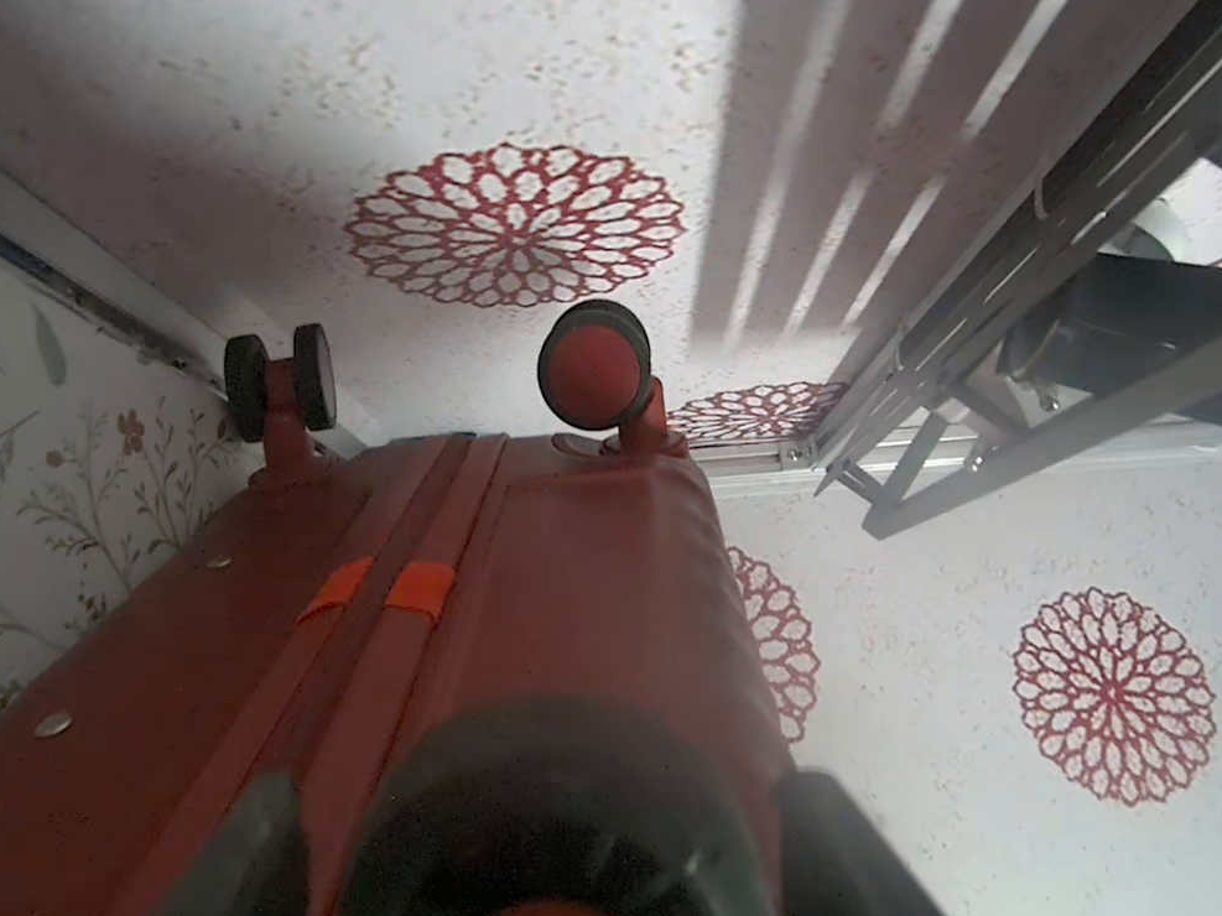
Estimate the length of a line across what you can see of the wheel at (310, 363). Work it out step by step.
Actual span ≈ 4.7 cm
Edges: (306, 325), (319, 429)
Span in pixels = √((319 - 306)² + (429 - 325)²) = 105 px
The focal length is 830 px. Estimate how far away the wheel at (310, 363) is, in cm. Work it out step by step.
Distance from the camera = focal length · actual span / span in pixels = 830 · 4.7 / 105 = 37.2 cm
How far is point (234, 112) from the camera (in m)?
0.296
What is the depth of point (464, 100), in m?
0.296
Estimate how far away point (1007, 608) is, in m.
0.751
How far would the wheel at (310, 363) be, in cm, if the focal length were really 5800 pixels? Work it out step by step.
Distance from the camera = focal length · actual span / span in pixels = 5800 · 4.7 / 105 = 259.6 cm
